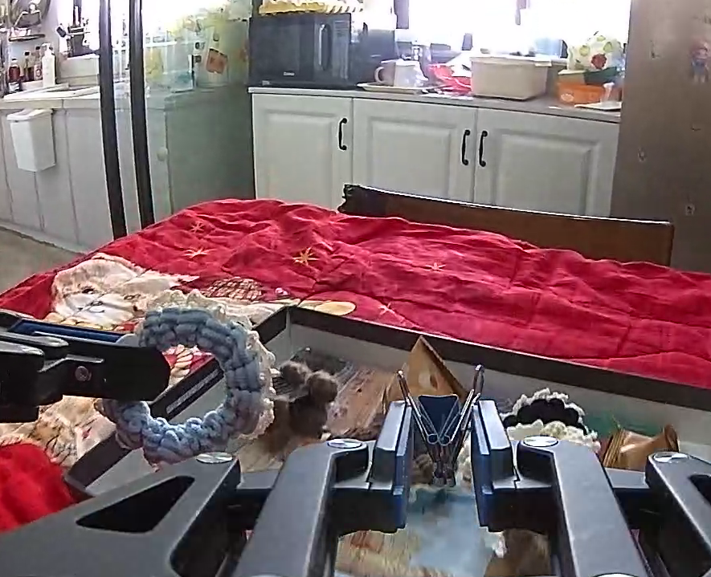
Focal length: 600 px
Q: Estimate depth: the spot at pixel 561,18. Use m. Number only.
A: 1.94
Q: camera to the spot at pixel 222,339 distance pls
Use m. Number only.
A: 0.20
Q: In this picture, how far from the camera is the spot at pixel 381,366? Use m. Number only.
A: 0.41
Q: How far is the spot at pixel 222,339 away from the spot at pixel 381,366? Use m. Number only.
A: 0.21
Q: The spot at pixel 8,78 is it farther from camera than the spot at pixel 173,6? Reply YES or NO.
A: YES
Q: In this picture, how far from the camera is the spot at pixel 74,341? Use m. Number only.
A: 0.18
